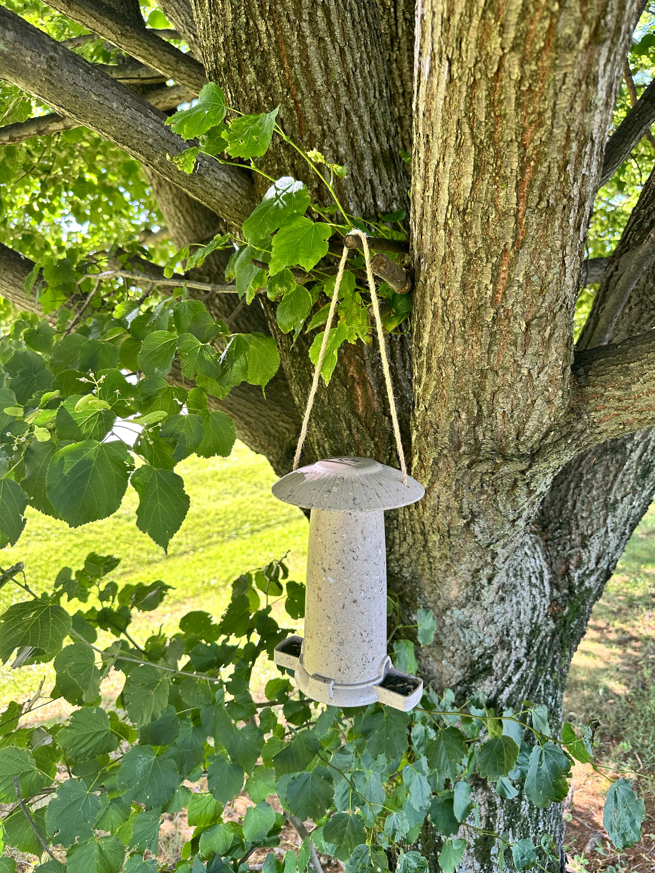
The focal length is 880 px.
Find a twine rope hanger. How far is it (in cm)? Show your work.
Location: (382, 353)
Endpoints: (355, 228), (404, 484)
Apparent size = √((404 - 355)² + (484 - 228)²) = 261 px
Actual size ≈ 25.3 cm
Depth = focal length · actual size / apparent size = 880 · 25.3 / 261 = 85.3 cm
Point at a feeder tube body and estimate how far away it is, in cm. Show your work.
Location: (345, 596)
Endpoints: (345, 683), (347, 513)
Apparent size = √((347 - 345)² + (683 - 513)²) = 170 px
Actual size ≈ 19.5 cm
Depth = focal length · actual size / apparent size = 880 · 19.5 / 170 = 100.9 cm
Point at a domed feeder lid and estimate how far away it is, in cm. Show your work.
Location: (347, 485)
Endpoints: (273, 485), (423, 489)
Apparent size = √((423 - 273)² + (489 - 485)²) = 150 px
Actual size ≈ 15.4 cm
Depth = focal length · actual size / apparent size = 880 · 15.4 / 150 = 90.3 cm
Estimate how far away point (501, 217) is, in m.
0.896
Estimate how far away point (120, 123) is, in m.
1.045
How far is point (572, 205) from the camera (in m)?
0.887
